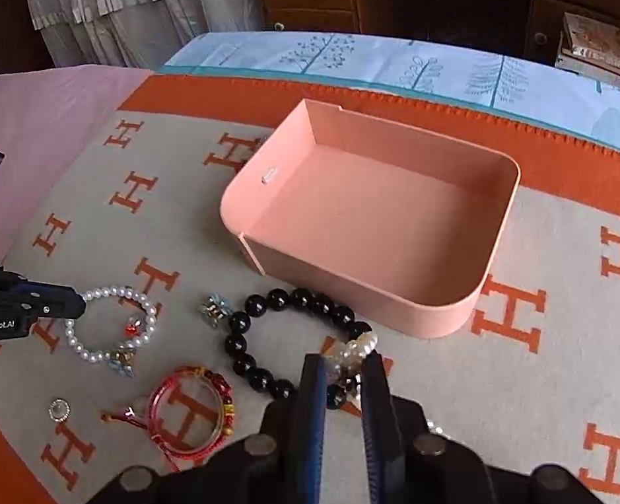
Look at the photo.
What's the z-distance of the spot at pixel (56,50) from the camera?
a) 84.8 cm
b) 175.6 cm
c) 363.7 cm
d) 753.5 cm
b) 175.6 cm
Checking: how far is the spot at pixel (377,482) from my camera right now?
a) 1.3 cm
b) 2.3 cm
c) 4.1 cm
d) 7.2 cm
d) 7.2 cm
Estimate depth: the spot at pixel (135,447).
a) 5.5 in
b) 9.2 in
b) 9.2 in
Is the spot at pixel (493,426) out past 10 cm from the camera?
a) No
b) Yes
b) Yes
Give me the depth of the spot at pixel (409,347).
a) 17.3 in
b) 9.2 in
b) 9.2 in
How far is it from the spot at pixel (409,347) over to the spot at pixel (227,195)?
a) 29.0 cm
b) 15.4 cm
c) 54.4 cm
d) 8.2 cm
b) 15.4 cm
